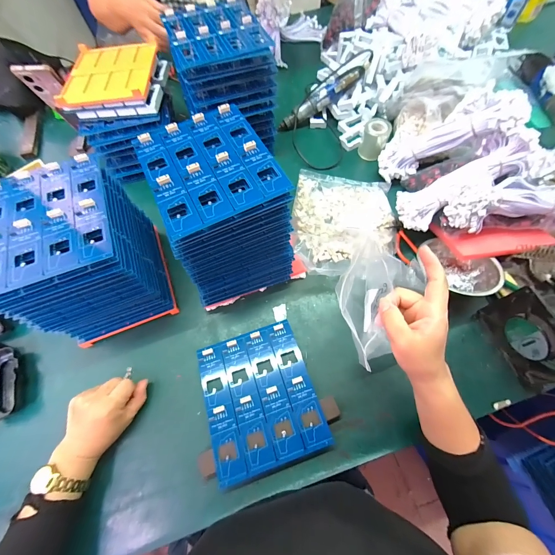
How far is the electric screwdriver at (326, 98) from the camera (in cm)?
63.7
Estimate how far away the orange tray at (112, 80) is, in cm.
52.5
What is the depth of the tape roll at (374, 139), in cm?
59.5
